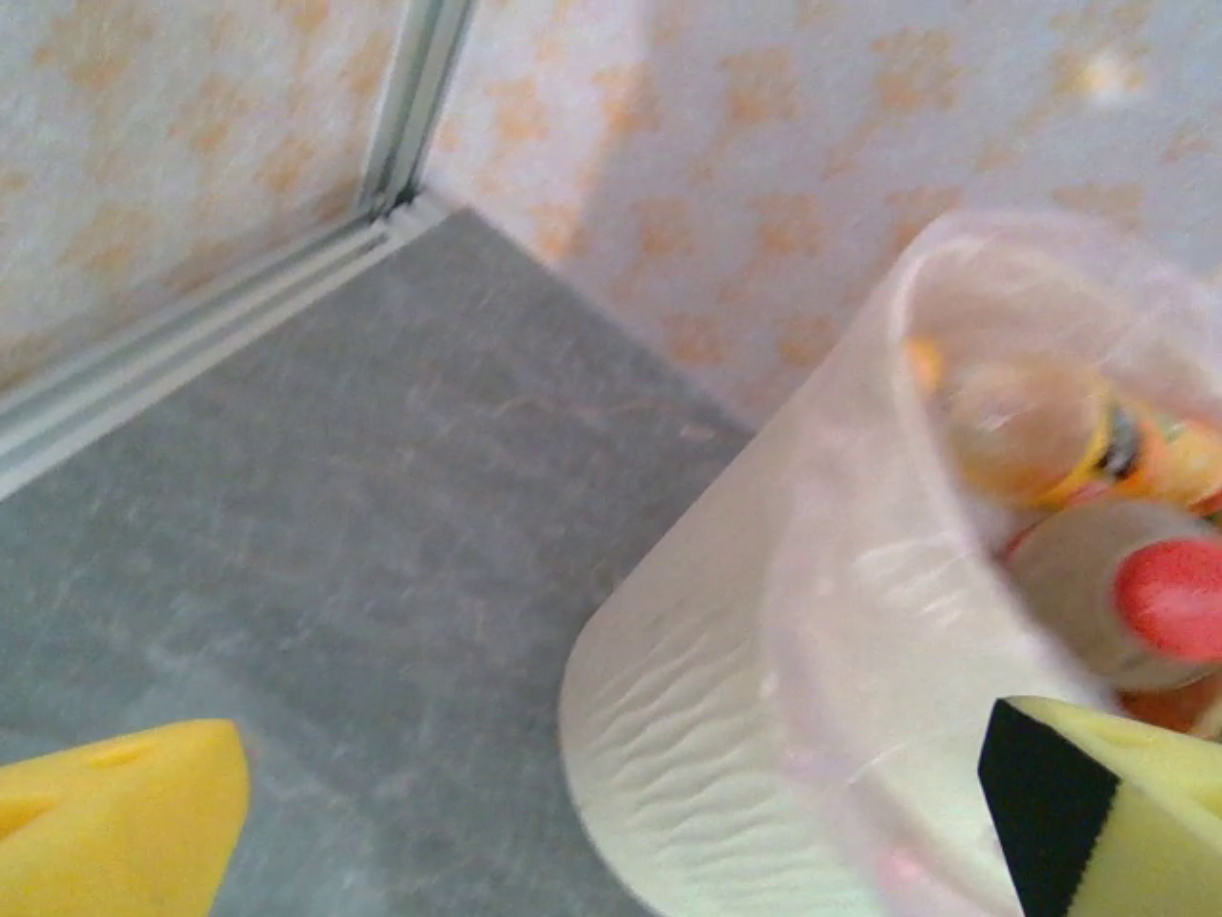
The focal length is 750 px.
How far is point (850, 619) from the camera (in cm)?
20.0
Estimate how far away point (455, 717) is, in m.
0.408
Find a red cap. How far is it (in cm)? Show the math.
Location: (1169, 583)
Endpoints: (1168, 541), (1168, 654)
Apparent size = 654 - 541 = 113 px
Real size ≈ 2.8 cm
Depth = focal length · real size / apparent size = 750 · 2.8 / 113 = 18.6 cm
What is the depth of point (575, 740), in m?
0.402
